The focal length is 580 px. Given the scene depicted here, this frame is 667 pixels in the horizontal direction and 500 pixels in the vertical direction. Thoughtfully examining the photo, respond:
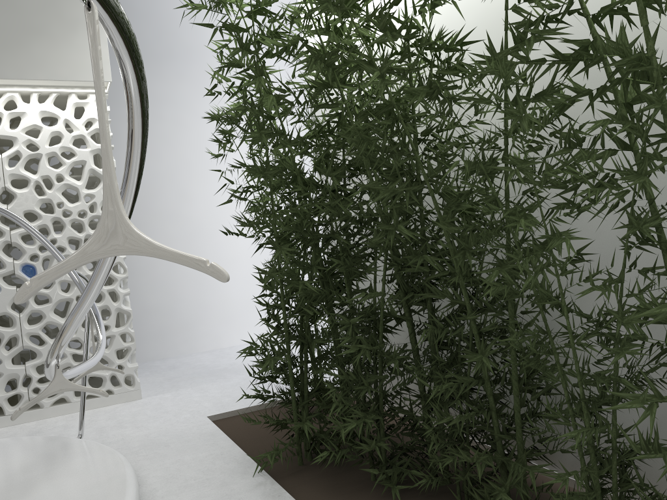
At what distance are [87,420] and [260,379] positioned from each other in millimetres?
2355

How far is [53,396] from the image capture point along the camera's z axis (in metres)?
5.56

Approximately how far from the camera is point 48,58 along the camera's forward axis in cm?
524

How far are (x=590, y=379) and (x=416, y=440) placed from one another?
1114 mm

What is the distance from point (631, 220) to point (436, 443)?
160cm

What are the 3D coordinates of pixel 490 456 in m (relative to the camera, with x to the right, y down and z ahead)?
(0.75, 0.99, 2.76)

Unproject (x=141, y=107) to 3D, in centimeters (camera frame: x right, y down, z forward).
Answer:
(-52, -39, 157)

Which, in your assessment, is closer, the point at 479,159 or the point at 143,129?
the point at 143,129

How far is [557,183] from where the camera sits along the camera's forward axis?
2.43 metres

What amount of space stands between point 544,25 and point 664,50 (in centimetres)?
52

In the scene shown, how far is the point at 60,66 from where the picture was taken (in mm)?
5276

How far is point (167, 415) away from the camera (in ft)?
16.8

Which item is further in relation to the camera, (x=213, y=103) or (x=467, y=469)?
(x=213, y=103)

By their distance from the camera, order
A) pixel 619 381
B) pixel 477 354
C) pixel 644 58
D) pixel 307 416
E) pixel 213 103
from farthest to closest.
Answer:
pixel 213 103 > pixel 307 416 > pixel 477 354 > pixel 619 381 > pixel 644 58

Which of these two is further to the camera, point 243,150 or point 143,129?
point 243,150

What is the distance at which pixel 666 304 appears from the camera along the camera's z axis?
1690 mm

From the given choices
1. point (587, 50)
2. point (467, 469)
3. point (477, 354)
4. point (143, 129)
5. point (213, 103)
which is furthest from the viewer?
point (213, 103)

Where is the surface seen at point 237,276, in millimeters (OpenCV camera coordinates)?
(-1443, 396, 8677)

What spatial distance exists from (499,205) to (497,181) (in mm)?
982

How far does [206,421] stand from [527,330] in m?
3.09

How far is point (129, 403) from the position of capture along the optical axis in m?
5.71

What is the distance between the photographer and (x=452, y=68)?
2559 mm

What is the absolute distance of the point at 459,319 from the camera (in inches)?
111
